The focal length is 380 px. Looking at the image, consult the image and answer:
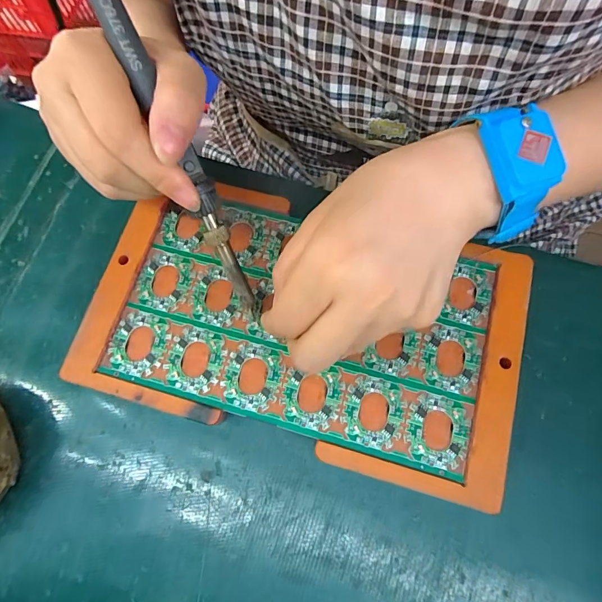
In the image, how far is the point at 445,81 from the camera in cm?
17.2

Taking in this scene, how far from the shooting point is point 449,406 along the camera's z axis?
0.672ft

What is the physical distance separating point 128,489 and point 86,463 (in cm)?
2.9

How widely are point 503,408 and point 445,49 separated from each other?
0.17 metres

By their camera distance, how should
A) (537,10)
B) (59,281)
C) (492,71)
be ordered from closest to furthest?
(537,10)
(492,71)
(59,281)

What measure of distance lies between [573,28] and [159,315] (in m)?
0.23

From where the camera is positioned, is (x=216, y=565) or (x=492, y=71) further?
(x=216, y=565)

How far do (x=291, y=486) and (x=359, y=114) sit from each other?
20.7 centimetres

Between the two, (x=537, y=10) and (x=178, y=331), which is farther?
(x=178, y=331)

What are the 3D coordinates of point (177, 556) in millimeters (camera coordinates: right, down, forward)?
(-64, 132, 197)

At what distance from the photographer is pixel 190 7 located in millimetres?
215

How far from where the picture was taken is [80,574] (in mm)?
195

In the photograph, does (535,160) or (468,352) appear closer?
(535,160)

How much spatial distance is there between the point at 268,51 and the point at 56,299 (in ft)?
0.63

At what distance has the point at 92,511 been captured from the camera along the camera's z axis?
0.20 meters

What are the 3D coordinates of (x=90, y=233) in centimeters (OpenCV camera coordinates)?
(-13.9, -4.5, 25.3)

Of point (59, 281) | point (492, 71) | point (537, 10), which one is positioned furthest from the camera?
point (59, 281)

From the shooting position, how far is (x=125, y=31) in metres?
0.16

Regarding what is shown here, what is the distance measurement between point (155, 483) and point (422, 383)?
15.5 centimetres

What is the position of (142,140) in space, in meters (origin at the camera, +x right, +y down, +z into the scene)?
(-0.067, -0.068, 0.161)

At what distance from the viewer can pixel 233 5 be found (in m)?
0.19

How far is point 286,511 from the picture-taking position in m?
0.20

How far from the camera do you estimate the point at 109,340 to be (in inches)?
8.64
